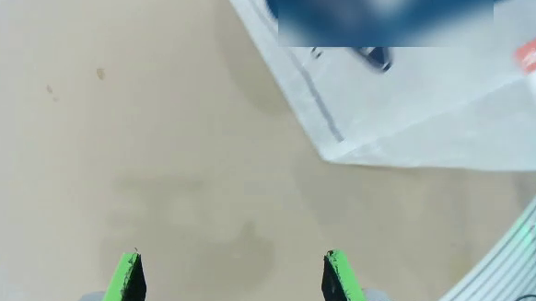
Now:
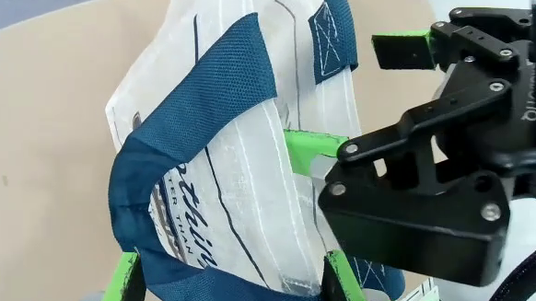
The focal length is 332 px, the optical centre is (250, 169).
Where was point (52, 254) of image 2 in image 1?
[168, 140]
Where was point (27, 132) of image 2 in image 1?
[115, 14]
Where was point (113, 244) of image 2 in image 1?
[245, 109]
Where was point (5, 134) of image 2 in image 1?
[88, 25]
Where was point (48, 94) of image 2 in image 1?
out of view
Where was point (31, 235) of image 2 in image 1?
[138, 123]
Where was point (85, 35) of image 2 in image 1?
out of view
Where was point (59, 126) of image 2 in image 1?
out of view
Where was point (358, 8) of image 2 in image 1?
out of view
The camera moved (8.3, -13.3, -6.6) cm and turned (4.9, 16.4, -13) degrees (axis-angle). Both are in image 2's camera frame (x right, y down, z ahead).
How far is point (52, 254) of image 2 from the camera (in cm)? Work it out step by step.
In image 1: (168, 140)
Lens distortion: too large to triangulate
Depth by eye ≈ 34.6 cm
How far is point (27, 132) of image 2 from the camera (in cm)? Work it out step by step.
In image 1: (115, 14)
Lens distortion: too large to triangulate
Depth by eye ≈ 34.3 cm
